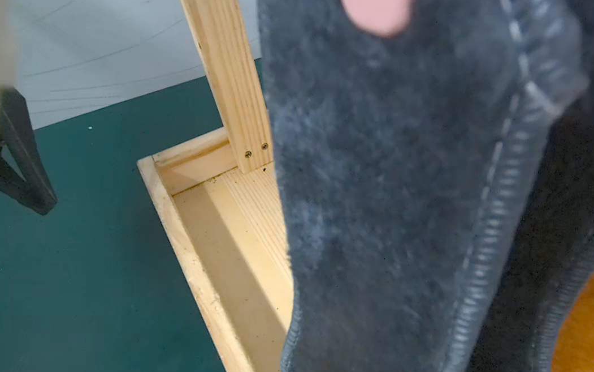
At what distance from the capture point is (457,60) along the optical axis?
0.188ft

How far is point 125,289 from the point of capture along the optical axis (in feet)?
1.274

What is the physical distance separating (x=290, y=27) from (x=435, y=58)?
3.5cm

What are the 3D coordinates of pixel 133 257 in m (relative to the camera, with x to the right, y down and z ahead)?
(-0.162, 0.068, 0.414)

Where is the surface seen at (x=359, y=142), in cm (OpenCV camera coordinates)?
(1.4, -0.9, 8.1)

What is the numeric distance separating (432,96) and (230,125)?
381mm

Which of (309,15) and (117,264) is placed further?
(117,264)

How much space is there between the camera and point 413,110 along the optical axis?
0.221 ft

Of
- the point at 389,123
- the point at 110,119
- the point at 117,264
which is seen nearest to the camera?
the point at 389,123

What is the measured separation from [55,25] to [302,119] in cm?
62.8

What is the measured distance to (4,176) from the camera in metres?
0.307

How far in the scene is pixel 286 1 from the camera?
0.261 feet

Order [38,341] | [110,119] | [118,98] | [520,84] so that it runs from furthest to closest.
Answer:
[118,98]
[110,119]
[38,341]
[520,84]

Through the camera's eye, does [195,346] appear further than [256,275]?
No

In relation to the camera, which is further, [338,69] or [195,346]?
[195,346]

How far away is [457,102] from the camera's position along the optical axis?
60 millimetres

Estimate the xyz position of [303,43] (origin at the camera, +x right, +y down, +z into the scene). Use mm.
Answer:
(2, -28, 82)

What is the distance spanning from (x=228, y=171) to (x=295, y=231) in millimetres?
377

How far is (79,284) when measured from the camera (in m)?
0.398

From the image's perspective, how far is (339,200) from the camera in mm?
94

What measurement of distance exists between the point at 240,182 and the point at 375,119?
15.84 inches

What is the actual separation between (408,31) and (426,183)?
0.086 feet

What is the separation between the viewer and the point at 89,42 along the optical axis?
61.6 cm
